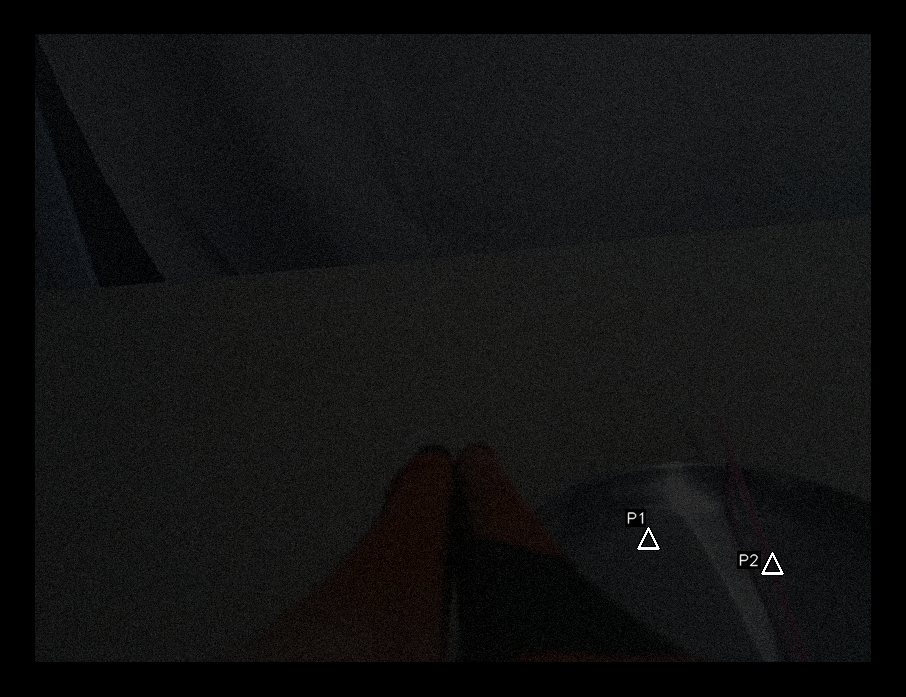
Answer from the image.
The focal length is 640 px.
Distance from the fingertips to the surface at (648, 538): 261 mm.
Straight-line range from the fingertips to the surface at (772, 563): 278 mm.
